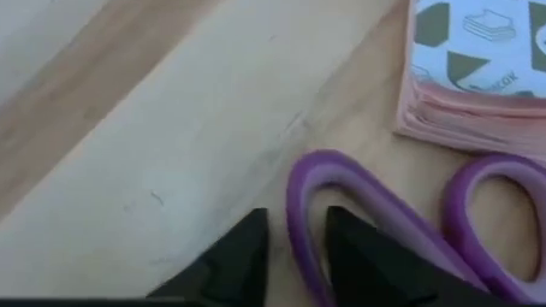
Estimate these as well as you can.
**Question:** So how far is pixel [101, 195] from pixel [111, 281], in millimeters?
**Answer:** 24

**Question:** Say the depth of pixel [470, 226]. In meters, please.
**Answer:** 0.104

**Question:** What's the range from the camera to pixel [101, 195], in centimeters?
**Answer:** 10.9

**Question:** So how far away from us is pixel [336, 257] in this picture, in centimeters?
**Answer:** 9.3

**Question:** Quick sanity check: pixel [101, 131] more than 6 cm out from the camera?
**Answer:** Yes.

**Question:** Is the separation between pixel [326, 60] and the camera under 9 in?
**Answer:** Yes.

